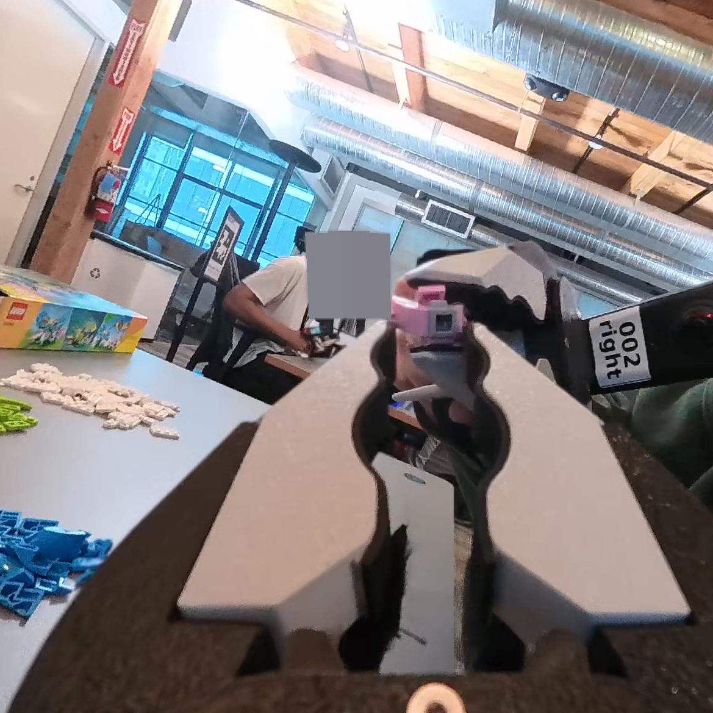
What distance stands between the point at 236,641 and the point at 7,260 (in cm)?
584.5

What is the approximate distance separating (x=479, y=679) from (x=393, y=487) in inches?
23.69

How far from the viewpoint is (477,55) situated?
4202mm

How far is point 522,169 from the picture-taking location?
469.3cm

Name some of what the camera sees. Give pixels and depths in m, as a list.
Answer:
- table [112, 474]: 0.393 m
- open lego box [54, 319]: 0.660 m

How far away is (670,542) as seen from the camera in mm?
65

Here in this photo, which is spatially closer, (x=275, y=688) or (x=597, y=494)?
(x=275, y=688)

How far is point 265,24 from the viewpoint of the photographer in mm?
4852

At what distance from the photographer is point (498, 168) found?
4.769 meters

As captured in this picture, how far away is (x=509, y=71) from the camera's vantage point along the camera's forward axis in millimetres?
4171

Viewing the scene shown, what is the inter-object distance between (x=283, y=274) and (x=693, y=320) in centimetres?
209.3

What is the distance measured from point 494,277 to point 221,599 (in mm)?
134

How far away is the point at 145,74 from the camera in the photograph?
3.635 metres

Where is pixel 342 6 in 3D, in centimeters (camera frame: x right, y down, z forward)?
(-6.9, -302.3, 443.4)

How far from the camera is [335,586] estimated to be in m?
0.068

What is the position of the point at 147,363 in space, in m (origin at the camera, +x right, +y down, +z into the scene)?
(-0.307, 0.012, 0.806)
